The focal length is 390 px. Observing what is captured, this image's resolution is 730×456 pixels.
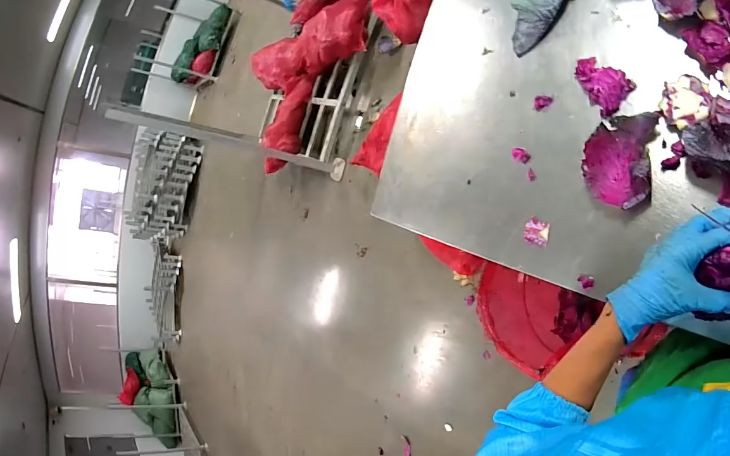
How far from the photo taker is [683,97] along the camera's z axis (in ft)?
1.169

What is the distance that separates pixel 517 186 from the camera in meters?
0.568

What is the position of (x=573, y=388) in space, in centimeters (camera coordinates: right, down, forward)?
(20.2, 16.6, 32.8)

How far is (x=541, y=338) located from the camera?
87.8 centimetres

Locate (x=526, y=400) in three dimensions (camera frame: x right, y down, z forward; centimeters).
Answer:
(16.0, 18.3, 35.3)

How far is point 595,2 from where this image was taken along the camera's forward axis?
46.9cm

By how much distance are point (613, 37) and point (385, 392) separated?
1.839 meters

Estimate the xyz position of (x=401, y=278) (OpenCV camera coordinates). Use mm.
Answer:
(171, 243, 1852)

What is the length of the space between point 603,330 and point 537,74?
1.403ft

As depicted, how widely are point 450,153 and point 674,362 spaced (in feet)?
1.677

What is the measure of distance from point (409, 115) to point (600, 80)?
0.401 metres

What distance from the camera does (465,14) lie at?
27.21 inches

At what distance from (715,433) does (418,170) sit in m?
0.651

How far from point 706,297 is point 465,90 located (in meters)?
0.539

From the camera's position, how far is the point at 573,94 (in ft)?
1.631

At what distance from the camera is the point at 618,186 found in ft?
1.410

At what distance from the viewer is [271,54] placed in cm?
273.8

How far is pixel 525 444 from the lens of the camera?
11.28 inches
